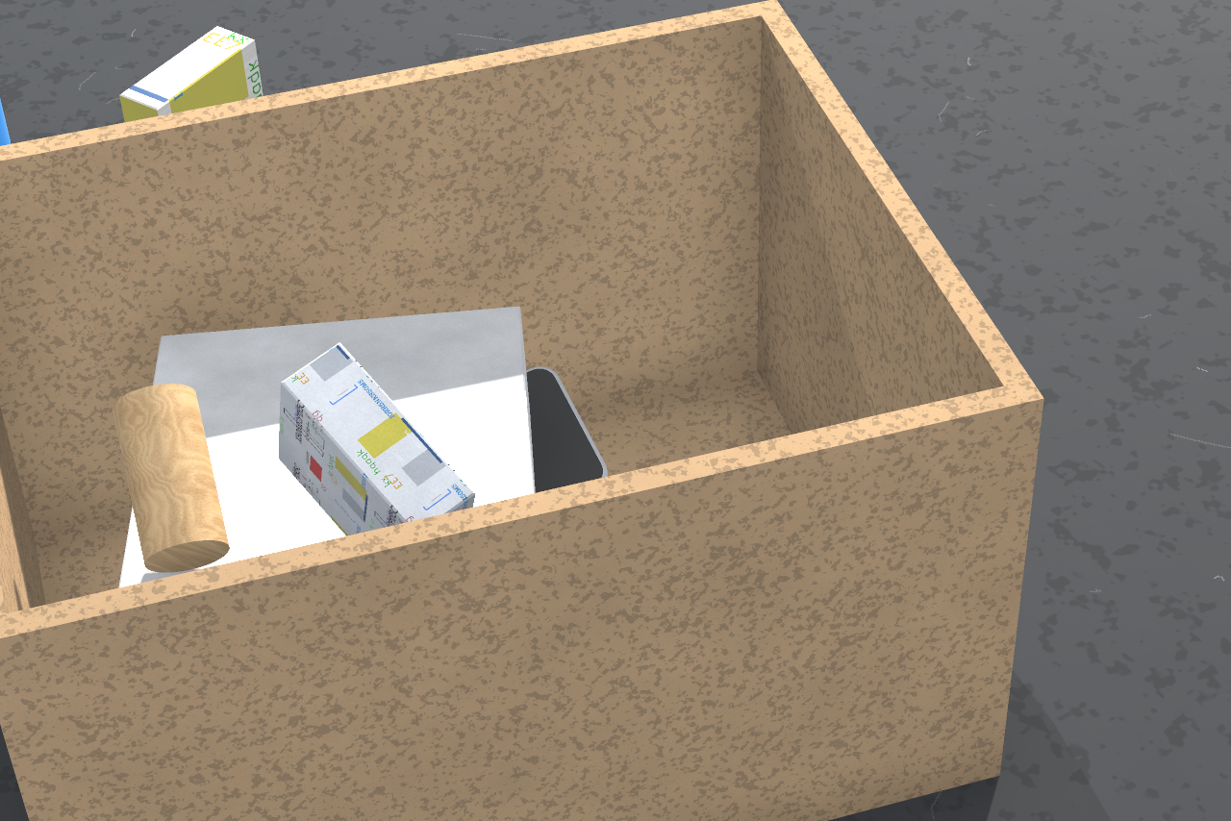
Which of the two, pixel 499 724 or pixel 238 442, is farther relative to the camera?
pixel 238 442

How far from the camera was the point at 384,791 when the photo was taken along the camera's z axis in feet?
3.085

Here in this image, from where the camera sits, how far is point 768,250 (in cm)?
118.7

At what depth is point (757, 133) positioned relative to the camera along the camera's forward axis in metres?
1.158

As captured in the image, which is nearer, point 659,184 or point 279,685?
point 279,685

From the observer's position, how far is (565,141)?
1.127 m

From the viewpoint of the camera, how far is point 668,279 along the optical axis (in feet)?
3.937

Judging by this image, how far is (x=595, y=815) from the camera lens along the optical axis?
989 millimetres

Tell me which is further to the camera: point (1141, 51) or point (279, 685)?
point (1141, 51)

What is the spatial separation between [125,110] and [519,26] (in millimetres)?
282

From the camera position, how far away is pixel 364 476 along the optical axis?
34.99 inches

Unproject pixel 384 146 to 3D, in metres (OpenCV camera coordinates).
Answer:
(-0.106, -0.121, 1.099)

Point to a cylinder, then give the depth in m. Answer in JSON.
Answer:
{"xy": [170, 478], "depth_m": 0.936}

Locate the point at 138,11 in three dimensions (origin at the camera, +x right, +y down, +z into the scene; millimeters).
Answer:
(-307, -257, 1547)

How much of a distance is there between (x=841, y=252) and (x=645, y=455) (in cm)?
18.8

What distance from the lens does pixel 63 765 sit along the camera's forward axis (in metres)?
0.879

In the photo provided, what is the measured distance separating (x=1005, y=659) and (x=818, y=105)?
256 mm

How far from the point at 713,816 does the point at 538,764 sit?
0.313 ft
